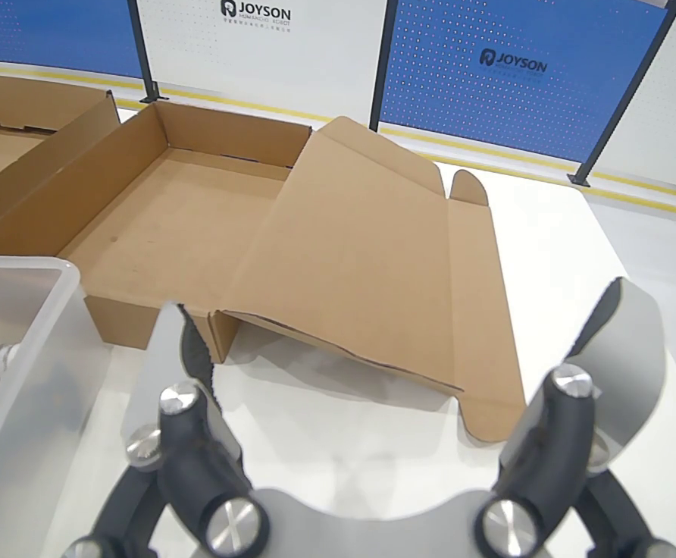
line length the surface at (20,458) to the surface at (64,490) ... 0.060 m
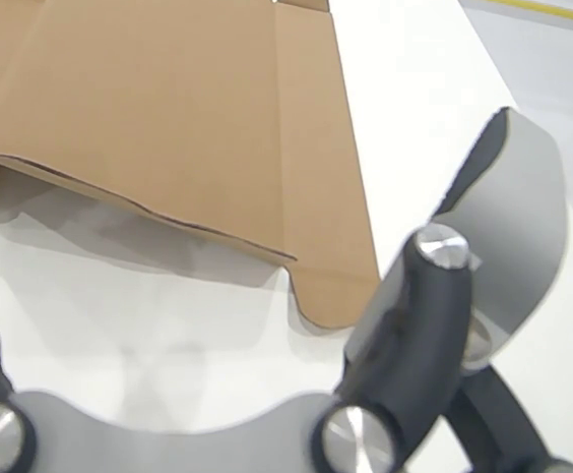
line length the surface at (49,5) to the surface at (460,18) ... 0.467 m
